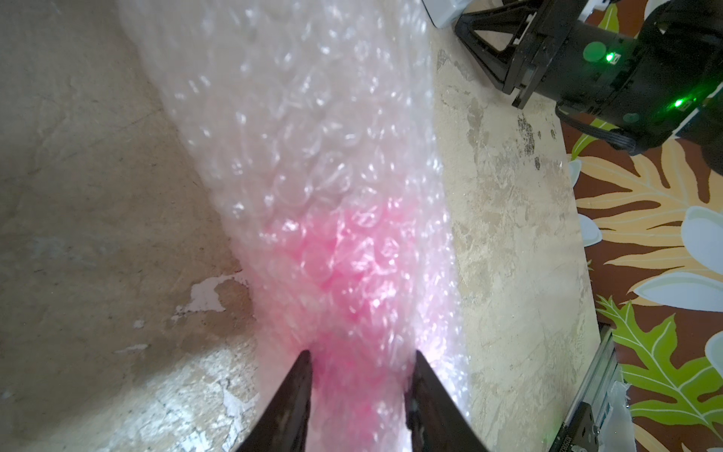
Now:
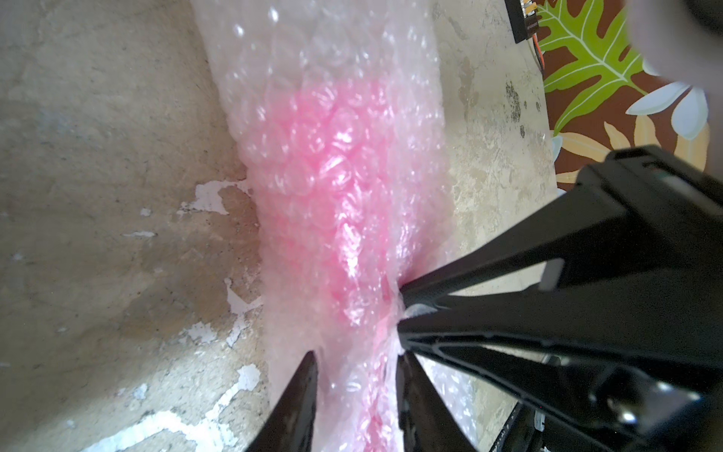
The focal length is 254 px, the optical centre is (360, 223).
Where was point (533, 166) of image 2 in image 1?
[550, 197]
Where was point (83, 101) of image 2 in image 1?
[77, 221]
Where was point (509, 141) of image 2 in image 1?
[523, 176]
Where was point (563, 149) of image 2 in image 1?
[582, 173]
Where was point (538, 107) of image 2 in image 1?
[553, 134]
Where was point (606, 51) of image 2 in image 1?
hidden
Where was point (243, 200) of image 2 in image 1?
[241, 292]
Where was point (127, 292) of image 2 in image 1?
[118, 413]
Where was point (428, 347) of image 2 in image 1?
moved
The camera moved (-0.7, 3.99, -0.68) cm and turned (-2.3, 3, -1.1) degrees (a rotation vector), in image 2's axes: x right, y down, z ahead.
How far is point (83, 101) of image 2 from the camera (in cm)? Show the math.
In image 1: (77, 221)
Lens distortion: small, but non-square pixels can throw off triangulation
Estimated depth ≈ 10.4 cm
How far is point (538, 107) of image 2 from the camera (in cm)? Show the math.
In image 1: (553, 134)
Lens distortion: small, but non-square pixels can throw off triangulation
Estimated depth ≈ 44.8 cm
